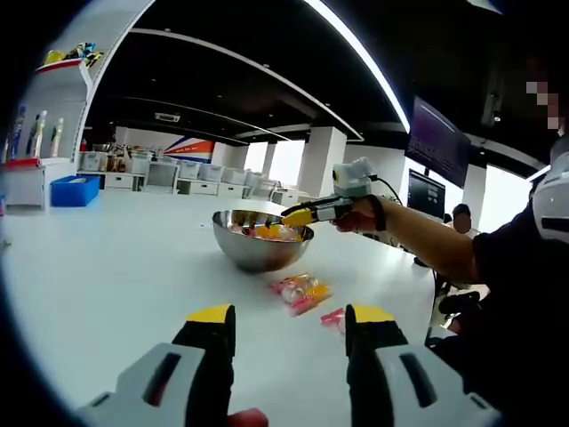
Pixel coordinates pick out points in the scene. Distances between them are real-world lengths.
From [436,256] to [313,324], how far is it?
26.4 cm

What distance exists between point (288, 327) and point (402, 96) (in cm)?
332.6

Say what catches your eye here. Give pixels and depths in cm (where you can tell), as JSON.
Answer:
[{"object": "big white table", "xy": [116, 267]}, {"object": "steel bowl", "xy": [260, 243], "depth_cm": 26.7}]

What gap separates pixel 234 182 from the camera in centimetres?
263.2

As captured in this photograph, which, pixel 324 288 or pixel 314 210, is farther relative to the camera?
pixel 314 210

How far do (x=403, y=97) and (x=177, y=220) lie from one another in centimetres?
332.1

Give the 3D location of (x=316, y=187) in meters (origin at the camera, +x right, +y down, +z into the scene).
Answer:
(0.613, -0.721, 4.486)

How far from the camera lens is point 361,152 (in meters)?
4.837

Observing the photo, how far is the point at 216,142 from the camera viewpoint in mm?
6301

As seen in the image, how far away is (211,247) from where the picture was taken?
39.6 cm

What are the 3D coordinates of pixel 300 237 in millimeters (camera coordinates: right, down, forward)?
(21, 42, 394)

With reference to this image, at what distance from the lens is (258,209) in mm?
1002

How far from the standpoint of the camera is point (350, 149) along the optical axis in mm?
5054

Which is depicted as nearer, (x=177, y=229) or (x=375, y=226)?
(x=375, y=226)

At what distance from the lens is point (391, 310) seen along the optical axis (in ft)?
0.903

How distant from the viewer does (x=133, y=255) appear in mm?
253

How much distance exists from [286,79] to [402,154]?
11.101 ft

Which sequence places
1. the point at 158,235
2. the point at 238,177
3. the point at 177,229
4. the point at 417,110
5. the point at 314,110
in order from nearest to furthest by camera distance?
the point at 158,235, the point at 177,229, the point at 417,110, the point at 238,177, the point at 314,110
